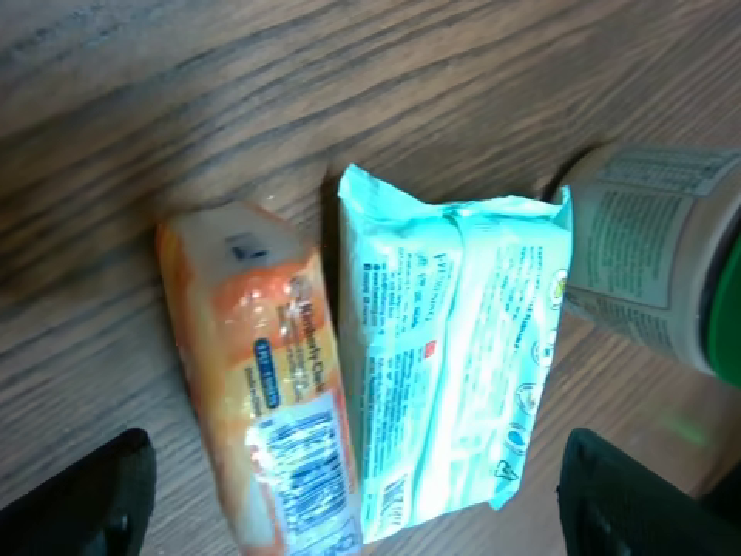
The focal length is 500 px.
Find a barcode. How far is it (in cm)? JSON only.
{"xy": [303, 440], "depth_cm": 9.3}
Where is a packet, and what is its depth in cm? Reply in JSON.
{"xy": [457, 264], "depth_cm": 13.3}
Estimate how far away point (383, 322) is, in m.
0.13
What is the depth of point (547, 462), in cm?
22.9
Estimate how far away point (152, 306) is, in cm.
12.6
